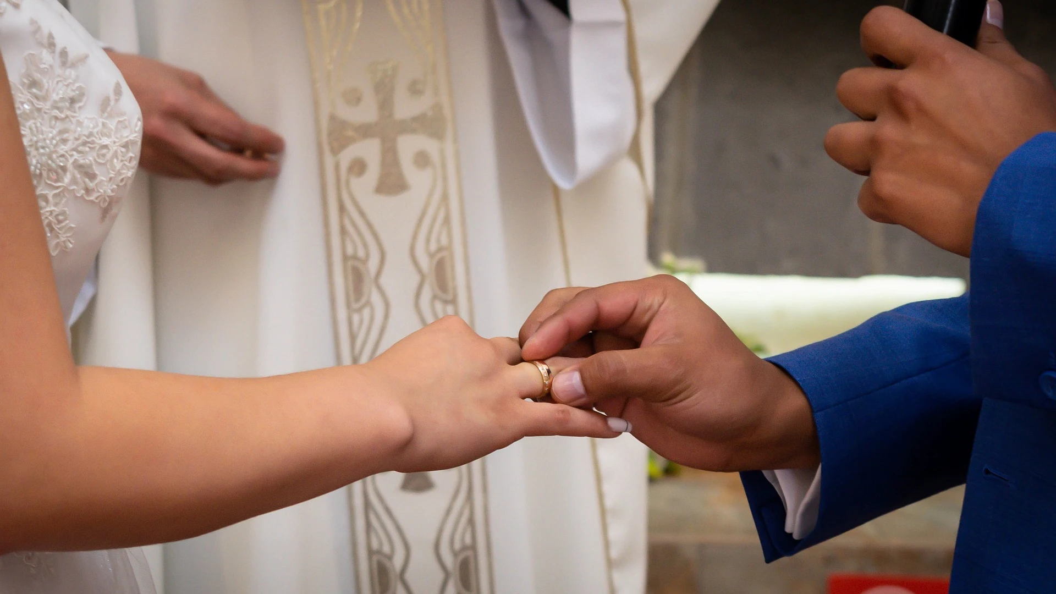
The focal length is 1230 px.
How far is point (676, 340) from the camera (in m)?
0.672
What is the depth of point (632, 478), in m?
0.928
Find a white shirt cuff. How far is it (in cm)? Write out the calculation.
Pixel: (798, 498)
Edge pixels: (793, 471), (806, 537)
Size in the image = √((806 − 793)² + (537 − 471)²) = 67 px
Actual size ≈ 4.0 cm
Depth = focal length × actual size ÷ size in the image = 1230 × 4.0 ÷ 67 = 73.4 cm
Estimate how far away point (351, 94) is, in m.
0.883
